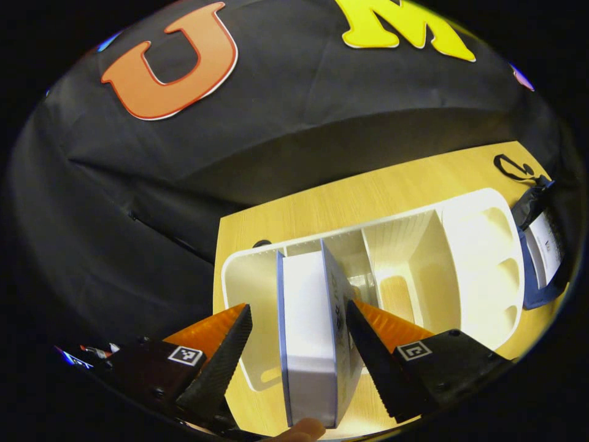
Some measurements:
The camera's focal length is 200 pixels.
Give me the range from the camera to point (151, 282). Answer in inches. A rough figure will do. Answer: Around 19 in
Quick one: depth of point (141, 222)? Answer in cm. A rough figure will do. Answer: Around 47 cm
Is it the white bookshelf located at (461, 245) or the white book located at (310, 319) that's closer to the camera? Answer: The white book
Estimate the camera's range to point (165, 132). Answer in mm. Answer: Around 286 mm
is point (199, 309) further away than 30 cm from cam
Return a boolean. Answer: True
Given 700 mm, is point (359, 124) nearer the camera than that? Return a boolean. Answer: True
